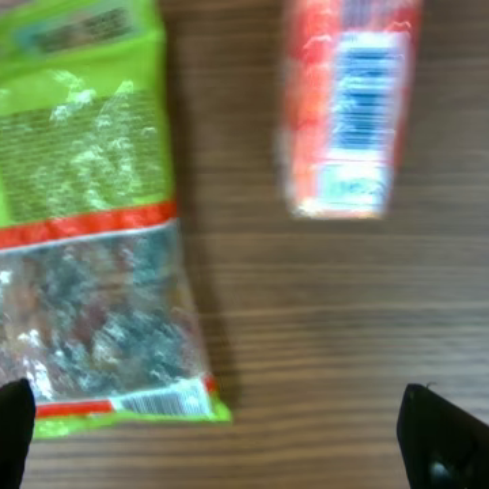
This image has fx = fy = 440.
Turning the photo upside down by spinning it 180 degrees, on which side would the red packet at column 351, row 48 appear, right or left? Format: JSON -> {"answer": "left"}
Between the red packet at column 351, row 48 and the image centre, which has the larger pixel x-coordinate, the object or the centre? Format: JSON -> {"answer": "the object"}
